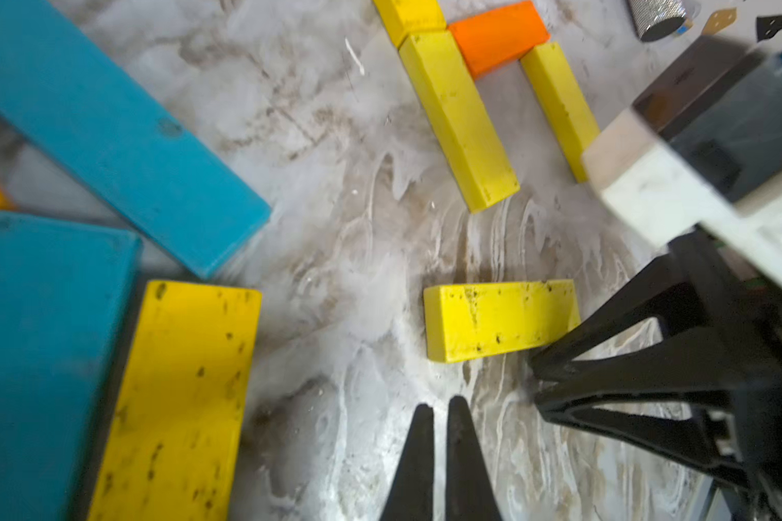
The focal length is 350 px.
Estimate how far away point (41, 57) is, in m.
0.097
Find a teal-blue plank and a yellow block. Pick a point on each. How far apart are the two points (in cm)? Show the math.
Teal-blue plank: pixel (17, 54), depth: about 9.4 cm
Yellow block: pixel (171, 451), depth: about 9.3 cm
Offset across the image: about 10.9 cm
Depth offset = 9.4 - 9.3 = 0.1 cm
Total distance = sqrt(offset across the image^2 + depth offset^2) = sqrt(10.9^2 + 0.1^2) = 10.9 cm
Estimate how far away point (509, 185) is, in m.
0.188
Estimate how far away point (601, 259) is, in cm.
24.2
